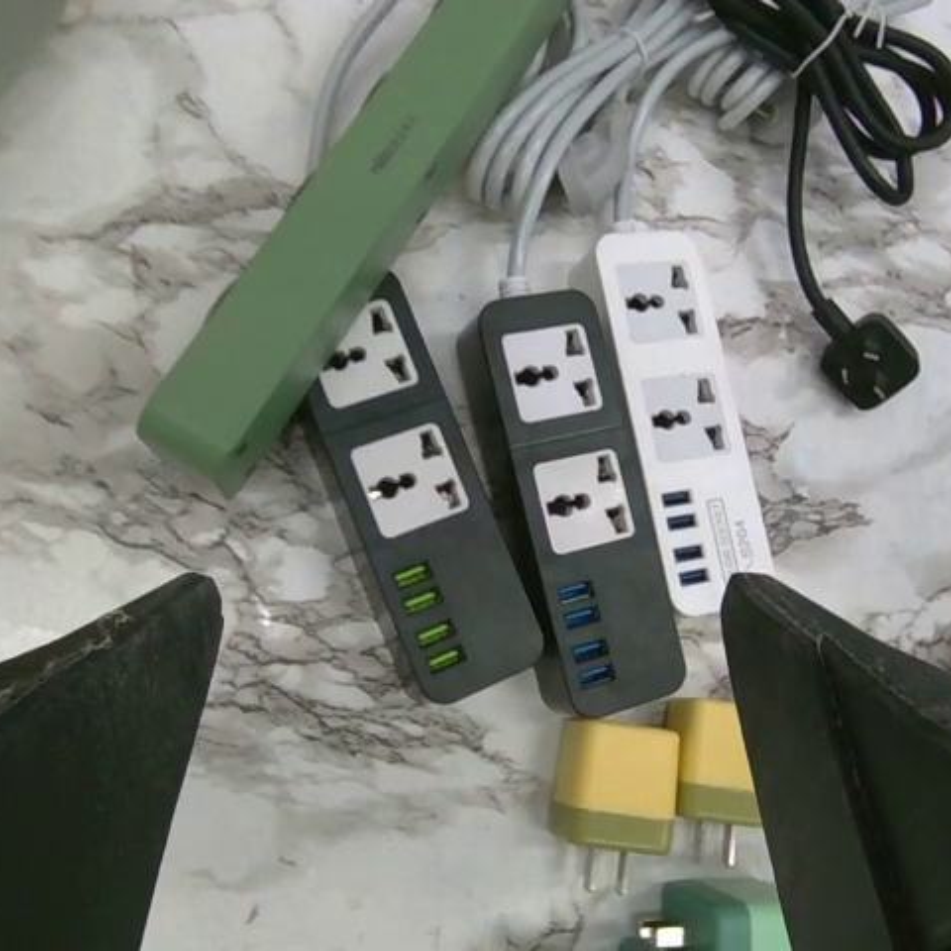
**If this shot were printed on clear film and looked at from the front, would the green strip seen at (x=343, y=218) appear on the left or right of the plug seen at (x=868, y=367)?**
left

**If a tool sweeps the green strip seen at (x=343, y=218) rightward in the camera image, does the green strip seen at (x=343, y=218) get closer to the plug seen at (x=868, y=367)?**
yes

